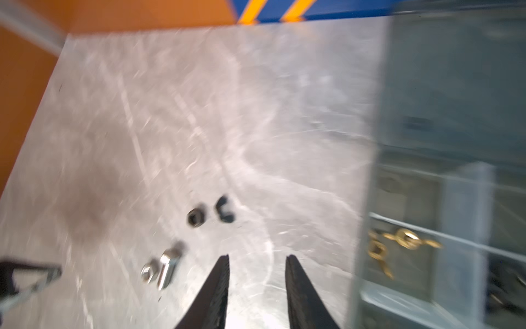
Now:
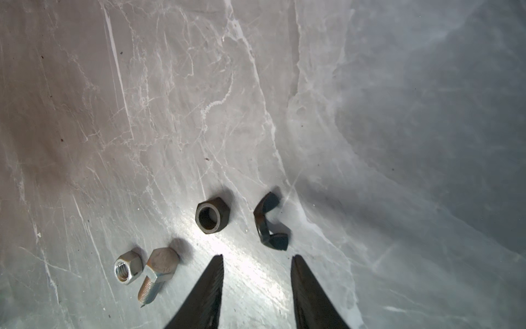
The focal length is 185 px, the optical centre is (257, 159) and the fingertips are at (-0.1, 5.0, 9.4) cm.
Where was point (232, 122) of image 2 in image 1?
[200, 170]
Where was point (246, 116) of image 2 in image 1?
[206, 166]
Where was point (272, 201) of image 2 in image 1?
[222, 200]
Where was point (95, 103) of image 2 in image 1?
[126, 182]
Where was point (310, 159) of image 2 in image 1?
[236, 176]
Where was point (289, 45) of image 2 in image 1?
[219, 133]
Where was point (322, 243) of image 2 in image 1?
[248, 213]
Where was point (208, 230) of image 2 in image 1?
[194, 225]
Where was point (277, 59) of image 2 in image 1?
[217, 139]
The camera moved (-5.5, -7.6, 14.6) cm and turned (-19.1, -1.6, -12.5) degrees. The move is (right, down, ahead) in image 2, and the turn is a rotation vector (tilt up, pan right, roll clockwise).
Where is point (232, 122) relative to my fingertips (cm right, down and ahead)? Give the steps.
Match in image 1: (200, 170)
Lens distortion: small, but non-square pixels can throw off triangulation
Estimated depth ≈ 14.7 cm
Right of the camera = (x − centre x) × depth ÷ focal length = (232 − 257) × 14.7 ÷ 185 = -2.0 cm
Down from the camera = (y − centre y) × depth ÷ focal length = (122 − 159) × 14.7 ÷ 185 = -2.9 cm
Offset = (right, down, depth) − fingertips = (-2.0, -2.9, 14.7) − (-0.1, 5.0, 9.4) = (-1.9, -7.9, 5.3) cm
If I closed now, would that point be between the fingertips? no
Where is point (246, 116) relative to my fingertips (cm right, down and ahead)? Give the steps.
Match in image 1: (206, 166)
Lens distortion: small
Corrected for the turn = (206, 166) rotated by (19.1, 1.6, 12.5) degrees = (216, 92)
Shift in x = 216 − 246 = -30 px
Pixels from centre = 216 − 257 = -41 px
Depth = (focal length × move right − pixels from centre × move ahead) ÷ shift = (185 × (-5.5) − (-41) × 14.6) ÷ (-30) = (-1017.5 − (-598.6)) ÷ (-30) = -418.9 ÷ (-30) = 14.0 cm
Right of the camera ≈ -0.8 cm
Down from the camera ≈ -3.0 cm
Offset = (right, down, depth) − fingertips = (-0.8, -3.0, 14.0) − (-0.1, 5.0, 9.4) = (-0.7, -8.0, 4.6) cm
If I closed now, would that point be between the fingertips? no
